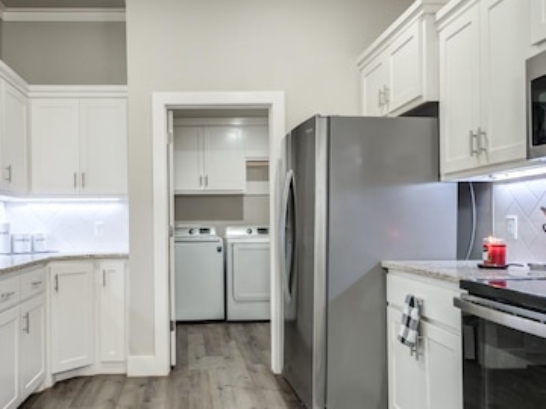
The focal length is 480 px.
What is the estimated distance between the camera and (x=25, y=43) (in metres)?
3.87

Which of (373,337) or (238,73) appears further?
(238,73)

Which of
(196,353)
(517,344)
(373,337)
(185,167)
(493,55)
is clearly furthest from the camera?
(185,167)

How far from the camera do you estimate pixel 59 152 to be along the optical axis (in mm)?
3547

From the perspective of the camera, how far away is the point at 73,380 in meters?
3.20

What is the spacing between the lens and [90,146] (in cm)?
360

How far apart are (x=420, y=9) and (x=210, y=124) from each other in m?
3.33

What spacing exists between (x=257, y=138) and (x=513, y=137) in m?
3.89

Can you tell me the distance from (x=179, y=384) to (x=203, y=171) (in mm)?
2960

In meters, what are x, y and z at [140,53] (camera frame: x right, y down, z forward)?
(-0.98, -1.10, 3.45)

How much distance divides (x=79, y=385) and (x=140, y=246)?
3.44ft

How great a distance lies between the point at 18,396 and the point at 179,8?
2.82 m

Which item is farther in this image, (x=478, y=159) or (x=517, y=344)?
(x=478, y=159)

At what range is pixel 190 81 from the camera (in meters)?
3.51

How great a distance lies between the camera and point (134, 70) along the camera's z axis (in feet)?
11.3

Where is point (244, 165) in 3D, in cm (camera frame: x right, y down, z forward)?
(-36, -46, 578)

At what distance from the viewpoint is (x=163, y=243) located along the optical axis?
340 cm

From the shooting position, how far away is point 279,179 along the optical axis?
11.5ft

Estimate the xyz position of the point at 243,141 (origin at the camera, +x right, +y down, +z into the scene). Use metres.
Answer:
(-0.38, -0.75, 5.80)

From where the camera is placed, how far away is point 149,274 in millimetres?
3383

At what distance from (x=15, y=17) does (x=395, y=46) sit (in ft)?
9.98

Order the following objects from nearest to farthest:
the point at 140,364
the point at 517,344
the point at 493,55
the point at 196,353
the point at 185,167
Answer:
the point at 517,344, the point at 493,55, the point at 140,364, the point at 196,353, the point at 185,167

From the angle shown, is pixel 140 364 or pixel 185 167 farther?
pixel 185 167
